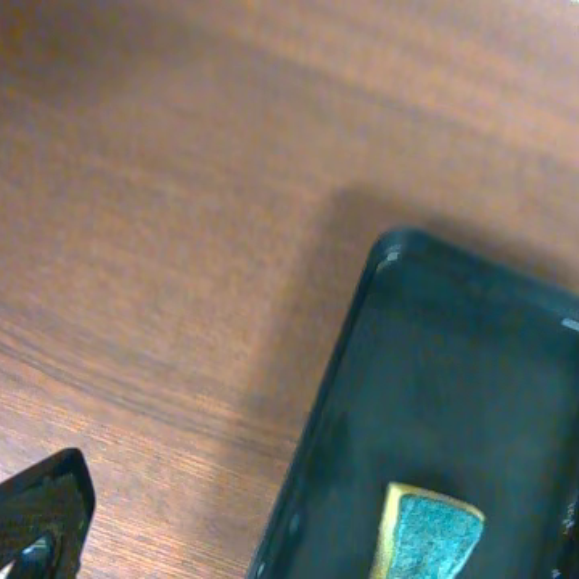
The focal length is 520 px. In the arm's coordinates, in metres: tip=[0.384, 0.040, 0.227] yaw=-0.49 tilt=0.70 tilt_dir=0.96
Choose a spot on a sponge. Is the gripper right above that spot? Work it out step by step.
Sponge: pixel (431, 525)
Spot straight below the gripper: (309, 433)
Offset right in the image ≈ 0.069 m
Offset up in the image ≈ -0.049 m
Image right, in the arm's axes = (cos(yaw), sin(yaw)) = (cos(-0.49), sin(-0.49)) = (0.882, -0.471)
Image up, in the arm's axes = (-sin(yaw), cos(yaw)) = (0.471, 0.882)
Move = offset right × image right + offset up × image up = 0.069 × (0.882, -0.471) + (-0.049) × (0.471, 0.882) = (0.038, -0.076) m
Goal = tip + move = (0.384, 0.040) + (0.038, -0.076) = (0.422, -0.036) m
Length of the move = √(0.038² + (-0.076)²) = 0.085 m
Lined up (within 0.02 m)? 0.085 ≥ 0.02, so no
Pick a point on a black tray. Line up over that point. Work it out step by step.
Black tray: pixel (484, 388)
Spot straight below the gripper: (309, 433)
Offset right in the image ≈ 0.114 m
Offset up in the image ≈ 0.029 m
Image right, in the arm's axes = (cos(yaw), sin(yaw)) = (cos(-0.49), sin(-0.49)) = (0.882, -0.471)
Image up, in the arm's axes = (-sin(yaw), cos(yaw)) = (0.471, 0.882)
Move = offset right × image right + offset up × image up = 0.114 × (0.882, -0.471) + 0.029 × (0.471, 0.882) = (0.114, -0.028) m
Goal = tip + move = (0.384, 0.040) + (0.114, -0.028) = (0.498, 0.012) m
Length of the move = √(0.114² + (-0.028)²) = 0.117 m
Lined up to begin with (within 0.02 m)? 0.117 ≥ 0.02, so no
